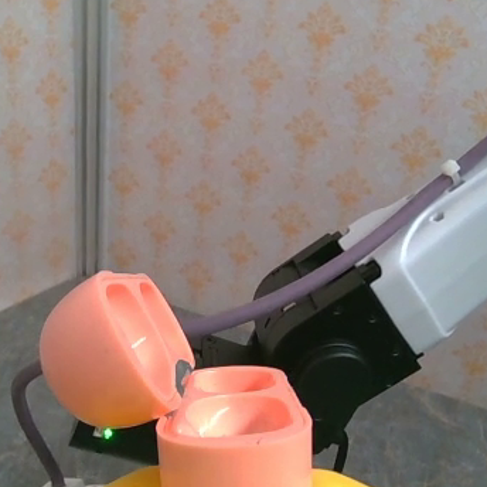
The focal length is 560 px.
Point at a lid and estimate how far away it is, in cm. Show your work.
Position in the image: (118, 358)
Opposite edges: (79, 285), (147, 421)
Span in pixels = √((147 − 79)² + (421 − 285)²) = 152 px
Actual span ≈ 2.0 cm
Distance from the camera = focal length × actual span / span in pixels = 560 × 2.0 / 152 = 7.4 cm
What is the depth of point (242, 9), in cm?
70.8
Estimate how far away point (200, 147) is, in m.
0.80
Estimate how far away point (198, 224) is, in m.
0.85
